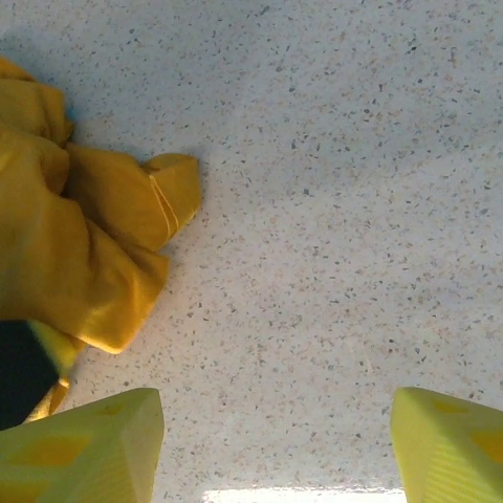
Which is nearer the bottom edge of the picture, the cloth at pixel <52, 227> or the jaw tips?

the jaw tips

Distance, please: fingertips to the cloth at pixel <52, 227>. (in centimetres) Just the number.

20.2

